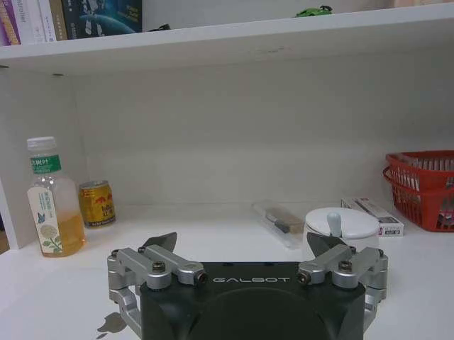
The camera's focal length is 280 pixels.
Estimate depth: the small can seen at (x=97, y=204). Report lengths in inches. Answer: 22.6 in.
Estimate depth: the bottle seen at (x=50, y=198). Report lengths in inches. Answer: 17.7 in.
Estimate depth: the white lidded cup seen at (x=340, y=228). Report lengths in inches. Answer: 11.6 in.
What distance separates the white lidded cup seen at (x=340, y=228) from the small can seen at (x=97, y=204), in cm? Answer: 48.0 cm.
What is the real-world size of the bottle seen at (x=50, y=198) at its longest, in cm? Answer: 20.2 cm.
